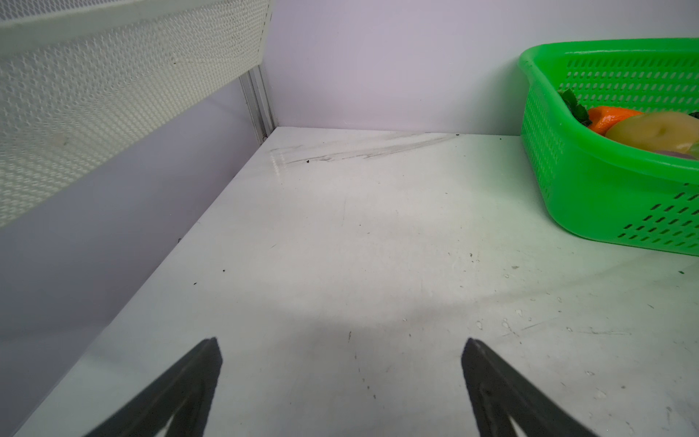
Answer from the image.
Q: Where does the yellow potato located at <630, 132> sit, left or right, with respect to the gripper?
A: Looks like right.
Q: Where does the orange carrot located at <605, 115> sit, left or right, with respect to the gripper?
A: Looks like right.
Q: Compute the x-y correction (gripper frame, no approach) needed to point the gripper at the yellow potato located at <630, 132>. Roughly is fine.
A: It's 31 centimeters right and 4 centimeters up in the gripper's frame.
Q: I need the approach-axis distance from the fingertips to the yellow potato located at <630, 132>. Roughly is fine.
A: 21 centimeters.
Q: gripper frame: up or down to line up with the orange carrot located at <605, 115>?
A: The gripper should go up.
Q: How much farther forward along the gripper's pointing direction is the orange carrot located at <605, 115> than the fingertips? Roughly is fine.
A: 25 centimeters ahead.
